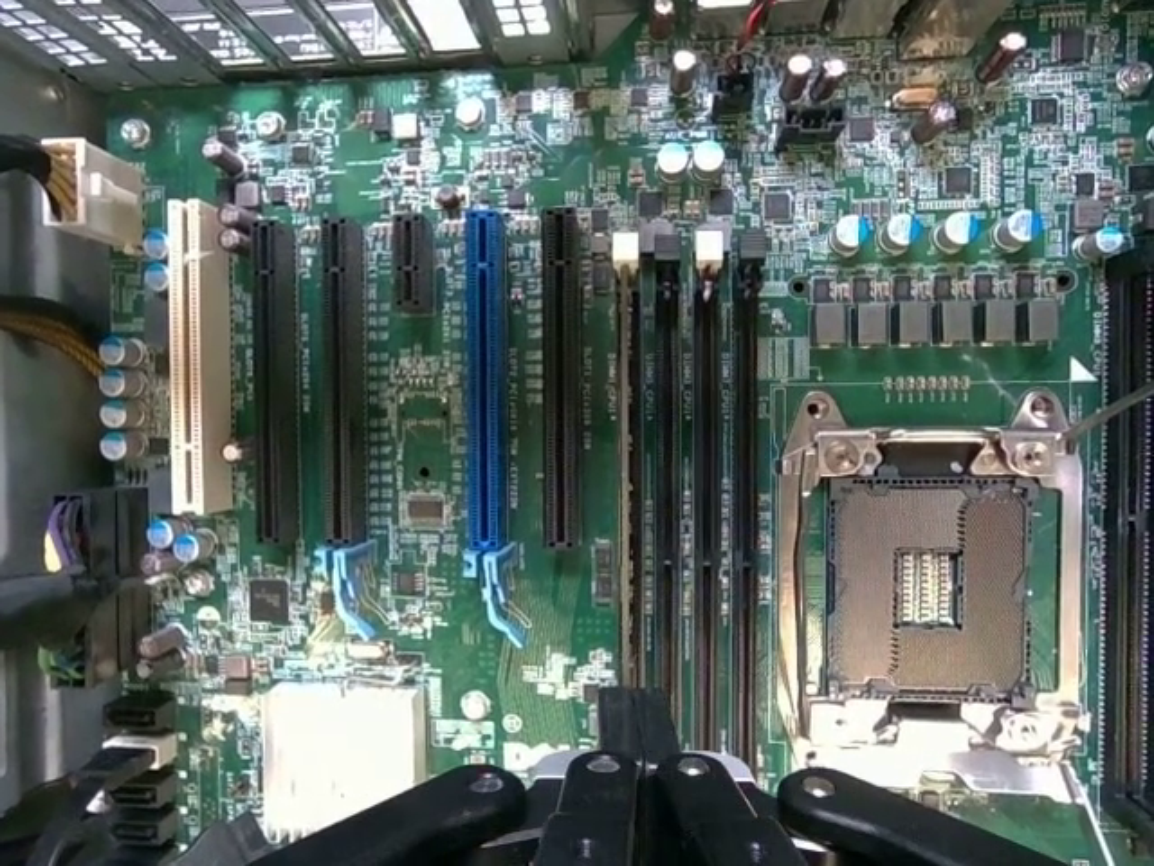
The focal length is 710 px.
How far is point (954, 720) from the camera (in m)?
0.18
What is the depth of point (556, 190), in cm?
19.5
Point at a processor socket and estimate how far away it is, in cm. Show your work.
Position in the image: (929, 578)
Edge pixels: (931, 428), (931, 773)
Size in the image = 773 - 428 = 345 px
True size ≈ 8.8 cm
Depth = focal length × true size / size in the image = 710 × 8.8 / 345 = 18.1 cm
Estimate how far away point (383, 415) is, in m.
0.20
